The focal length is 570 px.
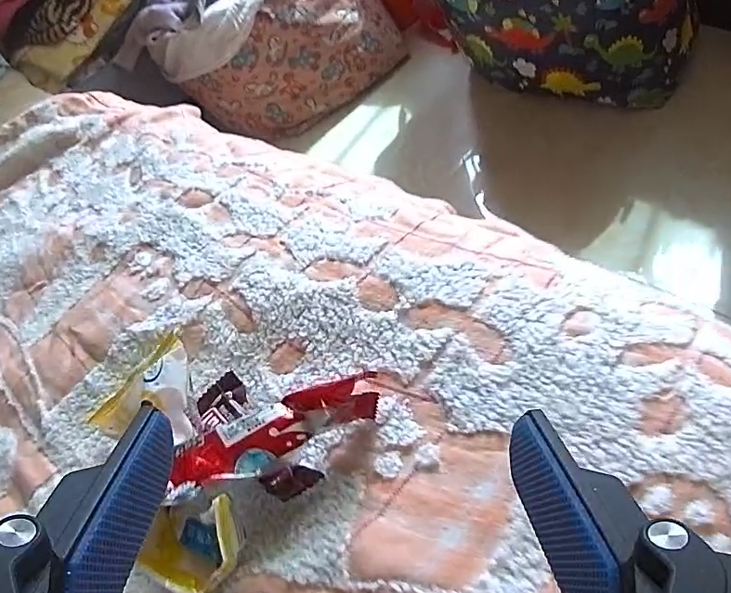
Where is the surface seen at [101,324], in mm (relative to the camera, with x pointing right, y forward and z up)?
(-149, 300, -17)

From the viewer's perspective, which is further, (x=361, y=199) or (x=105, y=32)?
(x=105, y=32)

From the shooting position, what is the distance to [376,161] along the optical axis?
44.94 inches

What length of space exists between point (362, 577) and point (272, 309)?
0.133 m

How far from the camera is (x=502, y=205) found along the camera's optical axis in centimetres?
95.6

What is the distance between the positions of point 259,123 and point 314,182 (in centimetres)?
100.4

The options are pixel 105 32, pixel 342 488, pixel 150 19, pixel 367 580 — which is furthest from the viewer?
pixel 105 32

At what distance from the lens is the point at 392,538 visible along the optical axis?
0.192 m

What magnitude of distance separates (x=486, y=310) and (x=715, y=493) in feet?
0.397

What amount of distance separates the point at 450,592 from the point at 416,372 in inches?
3.60

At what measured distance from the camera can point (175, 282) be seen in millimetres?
297

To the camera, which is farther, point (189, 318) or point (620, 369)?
point (189, 318)

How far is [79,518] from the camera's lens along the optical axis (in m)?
0.080

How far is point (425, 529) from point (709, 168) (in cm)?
91.6

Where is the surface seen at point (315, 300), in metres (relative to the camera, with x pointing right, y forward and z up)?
(-0.023, 0.265, -0.002)

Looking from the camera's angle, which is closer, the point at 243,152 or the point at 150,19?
the point at 243,152

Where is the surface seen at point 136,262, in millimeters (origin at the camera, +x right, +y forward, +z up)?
(-140, 328, 20)

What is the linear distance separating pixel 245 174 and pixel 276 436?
20.5 cm

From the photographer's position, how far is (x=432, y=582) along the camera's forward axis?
0.583 ft

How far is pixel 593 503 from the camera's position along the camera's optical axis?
8.5 centimetres

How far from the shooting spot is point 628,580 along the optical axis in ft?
0.227

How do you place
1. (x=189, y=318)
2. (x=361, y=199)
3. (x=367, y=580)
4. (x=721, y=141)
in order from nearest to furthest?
(x=367, y=580)
(x=189, y=318)
(x=361, y=199)
(x=721, y=141)

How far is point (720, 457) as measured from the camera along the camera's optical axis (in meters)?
0.172
